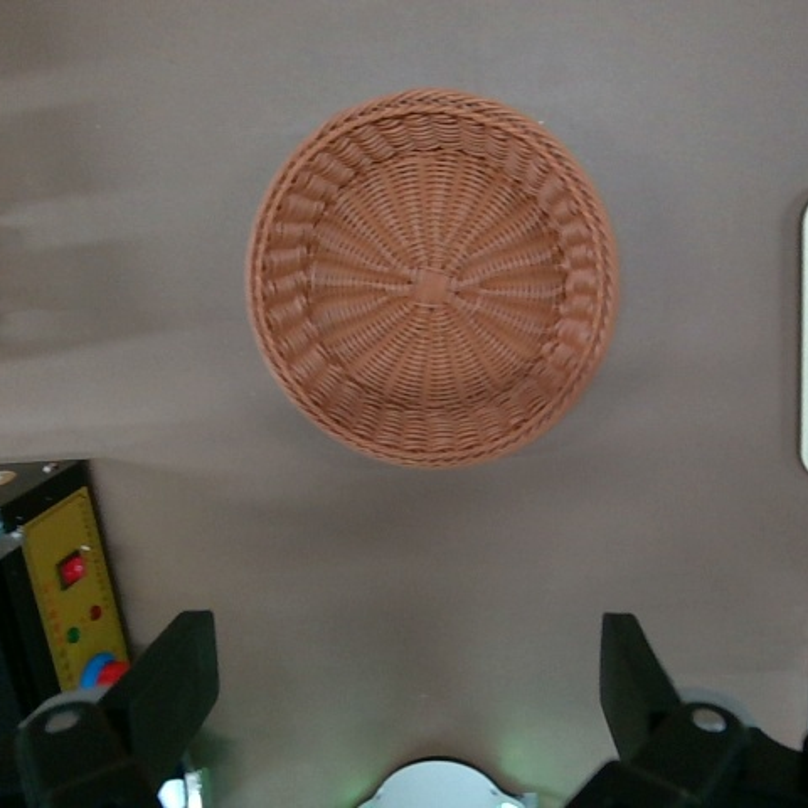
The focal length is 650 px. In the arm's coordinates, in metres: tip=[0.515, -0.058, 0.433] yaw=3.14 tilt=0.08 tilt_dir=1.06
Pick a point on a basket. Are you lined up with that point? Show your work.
Basket: pixel (433, 280)
Going straight down, the gripper lands at: (464, 360)
Offset right in the image ≈ -0.025 m
Offset up in the image ≈ 0.069 m
Image right, in the arm's axes = (cos(yaw), sin(yaw)) = (cos(3.14), sin(3.14)) = (-1.000, 0.002)
Image up, in the arm's axes = (-sin(yaw), cos(yaw)) = (-0.002, -1.000)
Move = offset right * image right + offset up * image up = -0.025 * (-1.000, 0.002) + 0.069 * (-0.002, -1.000) = (0.025, -0.069) m
Goal = tip + move = (0.515, -0.058) + (0.025, -0.069) = (0.540, -0.127) m
Length of the move = sqrt(0.025^2 + (-0.069)^2) = 0.073 m
Lined up (within 0.02 m)? 0.073 >= 0.02, so no
